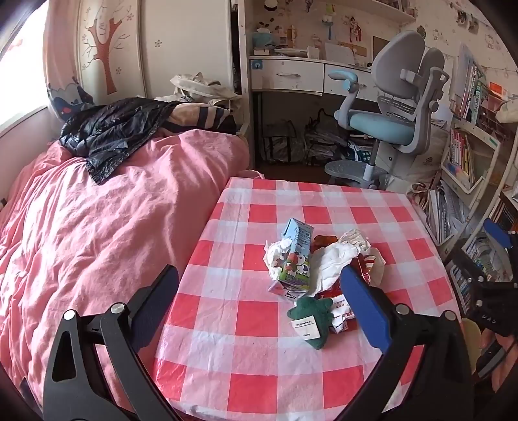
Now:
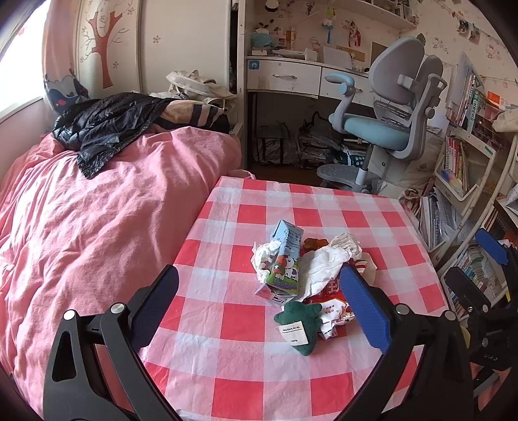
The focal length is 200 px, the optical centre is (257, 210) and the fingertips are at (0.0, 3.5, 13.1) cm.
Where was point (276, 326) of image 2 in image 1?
[289, 321]
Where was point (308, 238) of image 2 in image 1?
[318, 235]
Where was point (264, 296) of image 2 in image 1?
[276, 292]
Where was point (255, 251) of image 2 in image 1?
[267, 249]
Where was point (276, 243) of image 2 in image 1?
[288, 241]
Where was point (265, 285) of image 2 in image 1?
[277, 282]
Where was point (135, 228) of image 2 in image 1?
[148, 231]
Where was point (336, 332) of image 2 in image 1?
[347, 326]
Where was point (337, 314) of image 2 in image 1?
[347, 308]
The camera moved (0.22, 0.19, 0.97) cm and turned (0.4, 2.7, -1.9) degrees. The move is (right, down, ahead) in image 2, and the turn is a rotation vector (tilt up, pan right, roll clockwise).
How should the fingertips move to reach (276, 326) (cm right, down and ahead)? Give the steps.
Match in image 1: (289, 321)
Lens distortion: too large to triangulate
Estimated depth ≈ 23.2 cm
Right of the camera ≈ 2.5 cm
Down from the camera ≈ 15.3 cm
Offset = (right, down, depth) − fingertips = (2.5, 15.3, 23.2) − (0.0, 3.5, 13.1) = (2.5, 11.8, 10.1) cm
Between the fingers? no
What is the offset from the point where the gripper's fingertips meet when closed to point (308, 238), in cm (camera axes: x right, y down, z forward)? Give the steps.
Match in image 1: (318, 235)
Lens distortion: small
With the camera's turn undone = (318, 235) rotated by (-0.4, -2.7, 1.9) degrees = (307, 238)
Disparity in x = 307 − 308 = -1 px, too small to triangulate
Estimated depth ≈ 33.5 cm
Right of the camera ≈ 8.8 cm
Down from the camera ≈ 4.7 cm
Offset = (right, down, depth) − fingertips = (8.8, 4.7, 33.5) − (0.0, 3.5, 13.1) = (8.8, 1.2, 20.4) cm
Between the fingers? no
